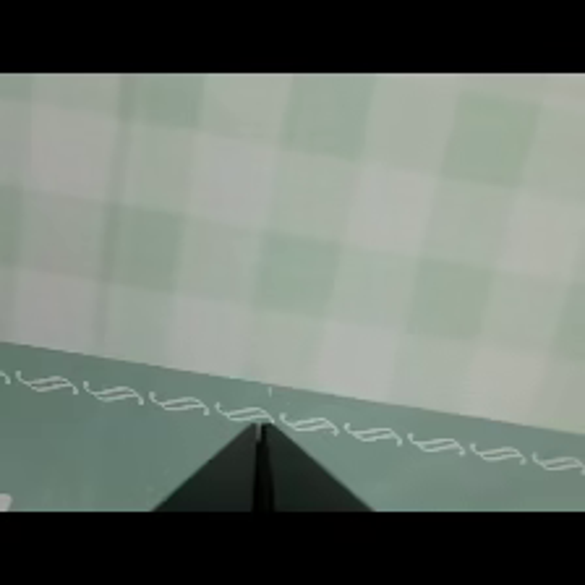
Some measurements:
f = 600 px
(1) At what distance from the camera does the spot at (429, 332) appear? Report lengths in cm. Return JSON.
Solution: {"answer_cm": 32.6}
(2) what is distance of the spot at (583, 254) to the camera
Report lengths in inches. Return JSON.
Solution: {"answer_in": 12.4}
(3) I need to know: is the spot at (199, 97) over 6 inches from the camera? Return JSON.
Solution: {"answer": true}
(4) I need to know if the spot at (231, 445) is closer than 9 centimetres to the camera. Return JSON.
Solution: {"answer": false}
